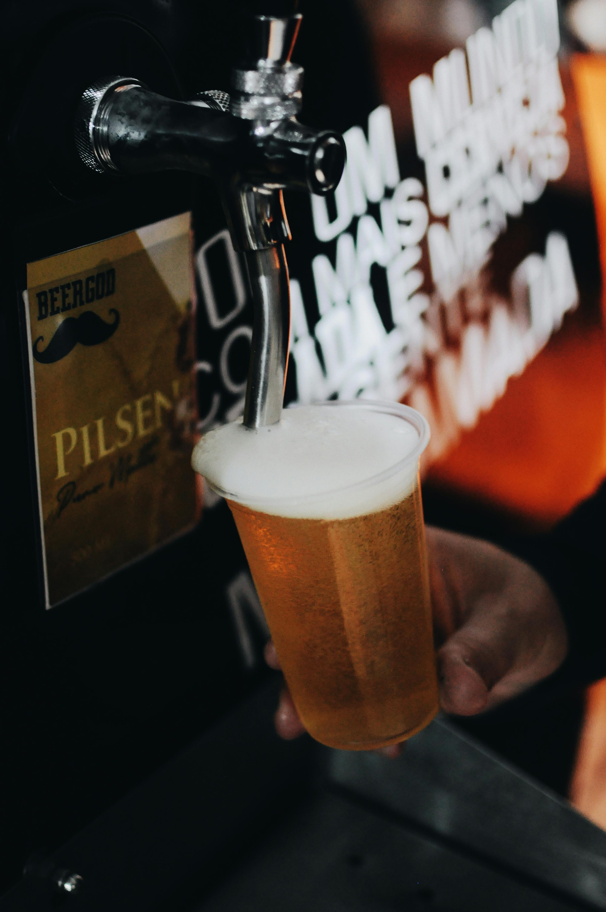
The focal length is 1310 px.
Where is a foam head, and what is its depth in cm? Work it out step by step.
Pixel: (318, 459)
Opposite edges: (195, 470), (423, 448)
Span in the image = √((423 − 195)² + (470 − 448)²) = 229 px
Actual span ≈ 8.7 cm
Distance from the camera = focal length × actual span / span in the image = 1310 × 8.7 / 229 = 49.8 cm
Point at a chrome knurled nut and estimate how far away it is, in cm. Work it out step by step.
Pixel: (90, 118)
Opposite edges: (82, 160), (106, 77)
Span in the image = √((106 − 82)² + (160 − 77)²) = 86 px
Actual span ≈ 3.1 cm
Distance from the camera = focal length × actual span / span in the image = 1310 × 3.1 / 86 = 47.2 cm
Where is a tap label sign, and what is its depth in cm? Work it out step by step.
Pixel: (111, 401)
Opposite edges: (95, 582), (125, 234)
Span in the image = √((125 − 95)² + (582 − 234)²) = 349 px
Actual span ≈ 14.4 cm
Distance from the camera = focal length × actual span / span in the image = 1310 × 14.4 / 349 = 54.1 cm
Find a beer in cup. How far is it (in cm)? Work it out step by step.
Pixel: (338, 561)
Opposite edges: (299, 408), (382, 744)
Span in the image = √((382 − 299)² + (744 − 408)²) = 346 px
Actual span ≈ 13.4 cm
Distance from the camera = focal length × actual span / span in the image = 1310 × 13.4 / 346 = 50.7 cm
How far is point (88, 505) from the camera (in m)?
0.543
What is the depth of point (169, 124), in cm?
45.6
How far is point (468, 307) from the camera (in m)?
0.770
